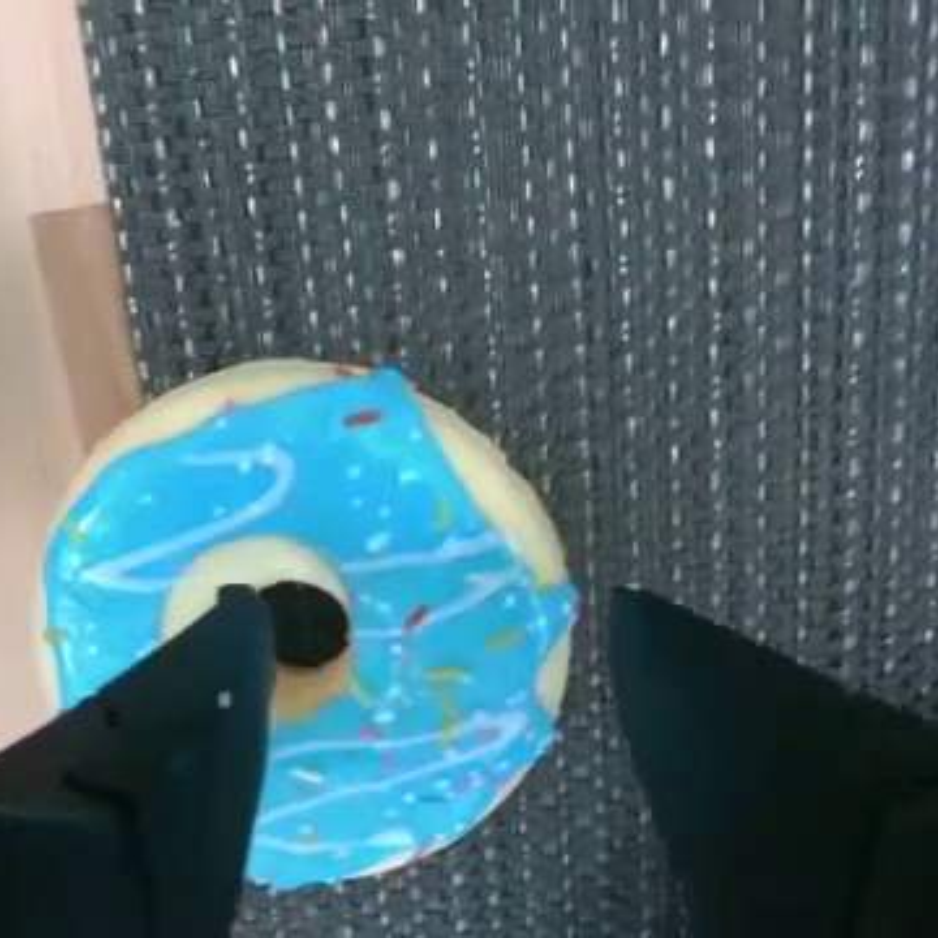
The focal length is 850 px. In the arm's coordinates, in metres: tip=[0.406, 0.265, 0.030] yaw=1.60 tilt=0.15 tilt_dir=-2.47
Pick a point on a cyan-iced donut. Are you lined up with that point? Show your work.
Cyan-iced donut: at (360, 564)
Going straight down, the gripper lands at: (446, 619)
Error right in the image ≈ -0.011 m
Error up in the image ≈ 0.008 m
Image right, in the arm's axes = (cos(yaw), sin(yaw)) = (cos(1.60), sin(1.60)) = (-0.029, 1.000)
Image up, in the arm's axes = (-sin(yaw), cos(yaw)) = (-1.000, -0.029)
Move = error right * image right + error up * image up = -0.011 * (-0.029, 1.000) + 0.008 * (-1.000, -0.029) = (-0.008, -0.011) m
Goal = tip + move = (0.406, 0.265) + (-0.008, -0.011) = (0.398, 0.254) m
Distance to move = sqrt((-0.008)^2 + (-0.011)^2) = 0.014 m
Lined up (within 0.02 m)? 0.014 < 0.02, so yes
